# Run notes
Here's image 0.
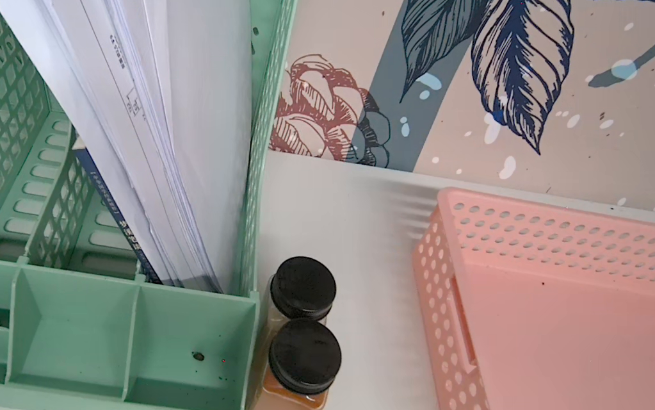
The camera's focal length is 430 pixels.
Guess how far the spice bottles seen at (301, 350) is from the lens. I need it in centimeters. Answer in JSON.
{"estimate_cm": 25.7}

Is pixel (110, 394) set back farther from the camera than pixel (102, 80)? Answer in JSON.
{"estimate": true}

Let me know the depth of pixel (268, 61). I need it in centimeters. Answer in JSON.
{"estimate_cm": 44.9}

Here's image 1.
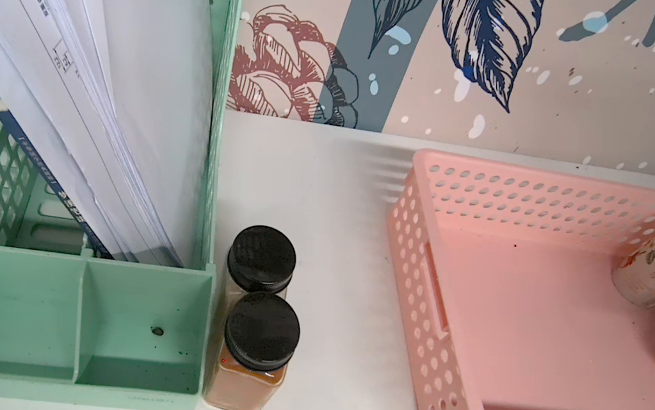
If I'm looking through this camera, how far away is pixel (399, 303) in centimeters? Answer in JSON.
{"estimate_cm": 41.6}

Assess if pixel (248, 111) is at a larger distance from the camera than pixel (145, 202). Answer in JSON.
{"estimate": true}

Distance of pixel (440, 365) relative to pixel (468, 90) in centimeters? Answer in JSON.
{"estimate_cm": 33.0}

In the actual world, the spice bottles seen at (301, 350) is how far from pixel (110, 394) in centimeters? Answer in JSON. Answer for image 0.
{"estimate_cm": 14.4}

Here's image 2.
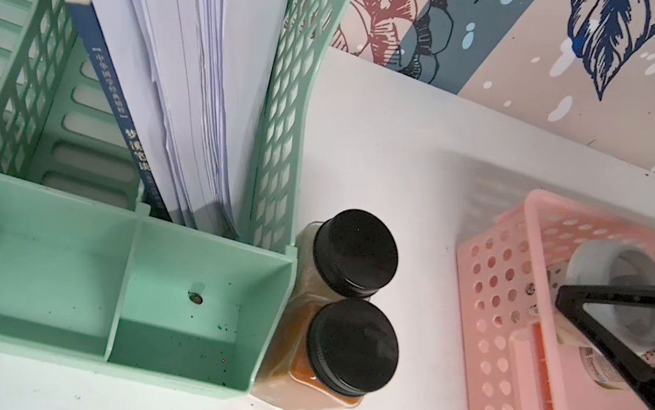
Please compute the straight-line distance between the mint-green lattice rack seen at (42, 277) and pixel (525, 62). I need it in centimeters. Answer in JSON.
{"estimate_cm": 47.7}

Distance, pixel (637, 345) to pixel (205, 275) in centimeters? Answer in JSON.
{"estimate_cm": 25.3}

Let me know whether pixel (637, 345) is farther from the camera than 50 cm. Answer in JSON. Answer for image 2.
{"estimate": false}

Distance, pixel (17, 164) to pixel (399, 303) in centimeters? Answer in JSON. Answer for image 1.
{"estimate_cm": 35.0}

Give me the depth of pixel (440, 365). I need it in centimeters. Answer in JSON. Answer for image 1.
{"estimate_cm": 33.1}

